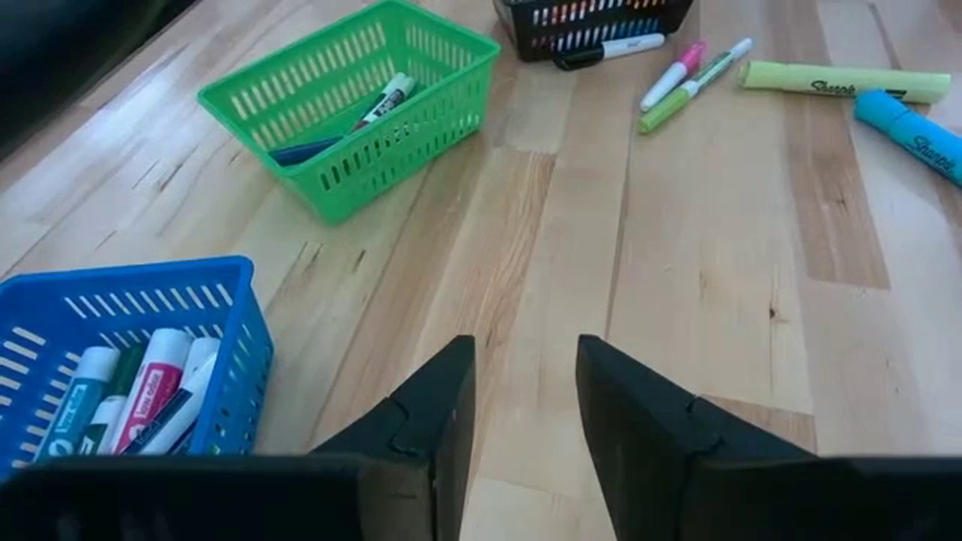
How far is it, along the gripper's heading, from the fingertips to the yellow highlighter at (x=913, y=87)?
23.1 cm.

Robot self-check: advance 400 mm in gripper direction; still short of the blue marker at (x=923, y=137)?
No.

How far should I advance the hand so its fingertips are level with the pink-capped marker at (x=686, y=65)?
27.3 cm.

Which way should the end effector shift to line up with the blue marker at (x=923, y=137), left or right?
Right.

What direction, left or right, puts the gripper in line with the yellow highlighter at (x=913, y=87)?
Right.

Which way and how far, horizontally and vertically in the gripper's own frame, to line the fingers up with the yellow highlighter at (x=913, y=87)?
Right: 26.0 cm, up: 6.3 cm.

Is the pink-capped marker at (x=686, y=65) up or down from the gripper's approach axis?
Up.

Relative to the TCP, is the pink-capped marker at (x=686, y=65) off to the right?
Yes.

